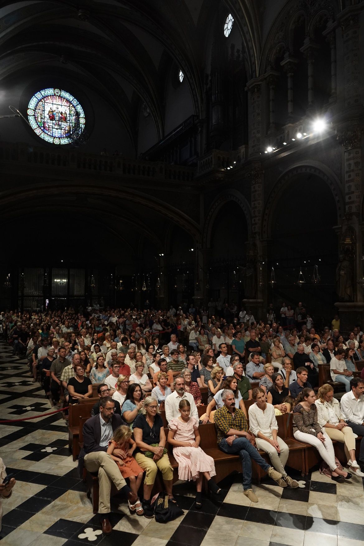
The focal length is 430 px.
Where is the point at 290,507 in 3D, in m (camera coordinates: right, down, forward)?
(1.14, 2.48, 4.50)

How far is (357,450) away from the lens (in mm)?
5875

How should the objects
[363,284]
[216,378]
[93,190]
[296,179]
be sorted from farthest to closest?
[93,190], [296,179], [363,284], [216,378]

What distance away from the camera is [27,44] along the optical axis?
24.1 meters

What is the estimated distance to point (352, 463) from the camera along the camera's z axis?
5.34 meters

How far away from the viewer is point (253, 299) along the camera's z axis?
698 inches

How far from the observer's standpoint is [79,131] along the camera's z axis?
28.8 meters

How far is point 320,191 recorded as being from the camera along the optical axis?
58.7ft

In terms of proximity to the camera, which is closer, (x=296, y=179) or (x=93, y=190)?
(x=296, y=179)

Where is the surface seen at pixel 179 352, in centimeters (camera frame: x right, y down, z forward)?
(-5, 173, 928)

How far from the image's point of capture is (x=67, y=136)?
28.4 metres

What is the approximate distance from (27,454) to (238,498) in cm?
307

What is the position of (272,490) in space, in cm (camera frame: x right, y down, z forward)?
(105, 251, 492)

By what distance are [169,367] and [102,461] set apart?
371 cm

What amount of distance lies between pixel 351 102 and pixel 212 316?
846 centimetres

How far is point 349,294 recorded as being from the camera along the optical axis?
43.0 feet

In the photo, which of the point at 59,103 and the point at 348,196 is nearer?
the point at 348,196

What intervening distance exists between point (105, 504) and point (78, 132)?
2791cm

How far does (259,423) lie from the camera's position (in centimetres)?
536

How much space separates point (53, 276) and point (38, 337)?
1808 cm

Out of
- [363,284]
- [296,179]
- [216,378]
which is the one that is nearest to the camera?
[216,378]

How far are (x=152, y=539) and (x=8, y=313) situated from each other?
1873 cm

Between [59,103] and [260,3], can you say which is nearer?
[260,3]
